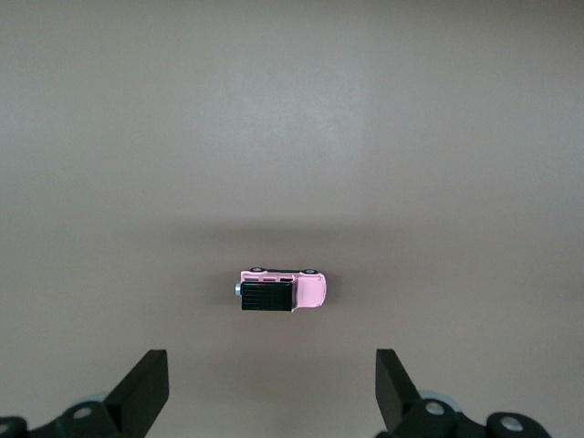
[request] How far away does point (236, 144) sit from the point where this was shot? Reply in plain English.
[reply] That's 0.505 meters.
[request] How far away does point (294, 326) sit from the point where this was shot? Reply in plain English.
[reply] That's 0.552 meters.
[request] How far away does point (307, 383) sit from the point where this was shot? Reply in plain English.
[reply] That's 0.567 meters.
[request] How far away does point (569, 135) sit from the point where this was shot? Reply in plain English.
[reply] That's 0.506 meters.
[request] How far away does point (459, 351) sit from the point where this was shot? Reply in plain English.
[reply] That's 0.559 meters.
